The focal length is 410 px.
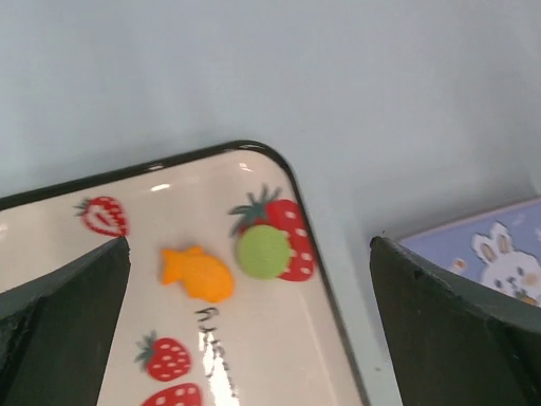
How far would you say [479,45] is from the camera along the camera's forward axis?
443 millimetres

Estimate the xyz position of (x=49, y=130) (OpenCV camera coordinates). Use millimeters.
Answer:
(-182, -59, 330)

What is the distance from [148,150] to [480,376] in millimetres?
311

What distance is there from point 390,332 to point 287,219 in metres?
0.23

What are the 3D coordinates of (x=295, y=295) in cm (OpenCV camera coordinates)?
(2.0, 7.7, 34.7)

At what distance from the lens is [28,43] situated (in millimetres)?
339

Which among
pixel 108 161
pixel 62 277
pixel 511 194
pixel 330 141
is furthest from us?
pixel 511 194

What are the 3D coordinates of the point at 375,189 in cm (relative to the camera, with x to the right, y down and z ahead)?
(9.7, -1.2, 38.5)

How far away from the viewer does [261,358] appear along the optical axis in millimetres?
331

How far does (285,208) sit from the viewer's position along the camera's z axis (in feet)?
1.16

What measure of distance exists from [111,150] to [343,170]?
0.20m

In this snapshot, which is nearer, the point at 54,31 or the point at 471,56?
the point at 54,31

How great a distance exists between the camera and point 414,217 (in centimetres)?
38.9

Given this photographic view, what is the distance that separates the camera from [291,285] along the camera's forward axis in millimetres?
347

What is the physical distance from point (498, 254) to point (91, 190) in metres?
0.33

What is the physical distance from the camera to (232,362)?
0.33m

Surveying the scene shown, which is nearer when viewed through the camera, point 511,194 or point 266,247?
point 266,247

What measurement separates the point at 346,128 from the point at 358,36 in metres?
0.10

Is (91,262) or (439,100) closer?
(91,262)

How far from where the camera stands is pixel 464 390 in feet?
0.28

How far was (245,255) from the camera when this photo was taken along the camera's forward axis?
1.103 ft

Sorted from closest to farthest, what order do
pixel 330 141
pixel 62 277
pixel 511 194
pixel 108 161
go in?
pixel 62 277 < pixel 108 161 < pixel 330 141 < pixel 511 194

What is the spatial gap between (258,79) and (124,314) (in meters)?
0.23
